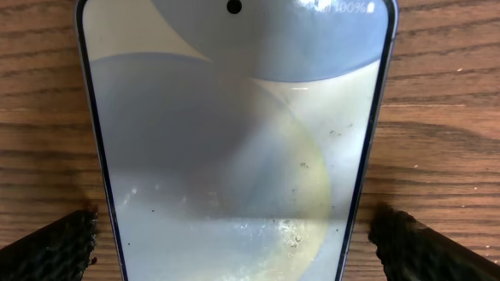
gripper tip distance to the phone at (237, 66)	55 millimetres
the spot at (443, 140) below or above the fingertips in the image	above
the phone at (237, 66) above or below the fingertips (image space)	above
